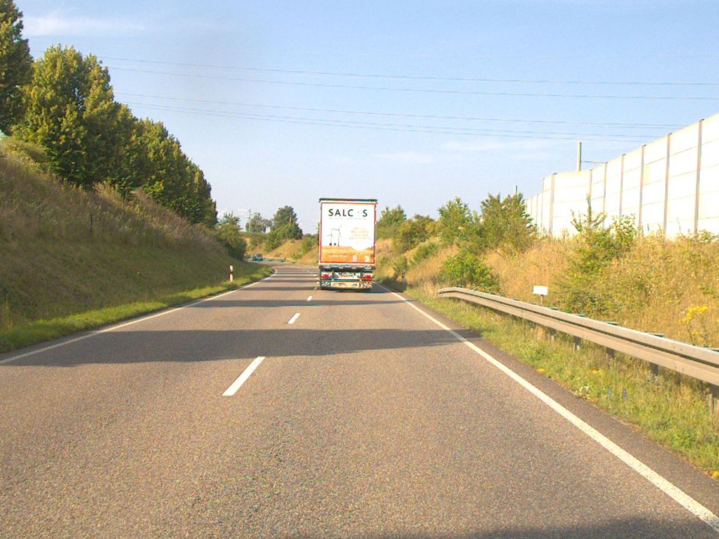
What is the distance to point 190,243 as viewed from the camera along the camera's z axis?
230 ft

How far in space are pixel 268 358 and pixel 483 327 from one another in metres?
6.81

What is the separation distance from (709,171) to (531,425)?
33.2 m

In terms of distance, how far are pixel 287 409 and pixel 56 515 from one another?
4.24 meters

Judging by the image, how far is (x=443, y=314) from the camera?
2624 cm

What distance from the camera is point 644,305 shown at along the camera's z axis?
70.3 ft

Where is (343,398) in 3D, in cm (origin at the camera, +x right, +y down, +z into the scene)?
(-18, 134, 1047)

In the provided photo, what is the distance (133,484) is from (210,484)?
0.51 metres

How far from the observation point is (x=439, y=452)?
7.56m

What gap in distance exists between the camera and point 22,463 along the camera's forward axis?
23.4 feet

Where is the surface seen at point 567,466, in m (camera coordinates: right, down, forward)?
(1.57, 1.41, 7.17)

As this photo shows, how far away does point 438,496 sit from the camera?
6231mm

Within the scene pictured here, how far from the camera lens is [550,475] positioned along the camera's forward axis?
687cm

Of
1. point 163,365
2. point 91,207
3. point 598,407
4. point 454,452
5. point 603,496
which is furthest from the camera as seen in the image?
point 91,207

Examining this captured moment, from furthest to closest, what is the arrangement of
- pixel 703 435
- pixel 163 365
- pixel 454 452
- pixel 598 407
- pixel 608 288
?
1. pixel 608 288
2. pixel 163 365
3. pixel 598 407
4. pixel 703 435
5. pixel 454 452

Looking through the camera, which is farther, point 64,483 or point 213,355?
point 213,355

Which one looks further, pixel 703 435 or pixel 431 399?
pixel 431 399

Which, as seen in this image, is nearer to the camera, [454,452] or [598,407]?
[454,452]

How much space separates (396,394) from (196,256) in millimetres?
59464

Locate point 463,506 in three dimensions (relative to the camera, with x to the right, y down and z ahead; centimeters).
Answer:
(65, 142, 599)

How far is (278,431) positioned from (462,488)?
8.16ft

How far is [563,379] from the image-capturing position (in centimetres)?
1224

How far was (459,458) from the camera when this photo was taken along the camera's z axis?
745cm
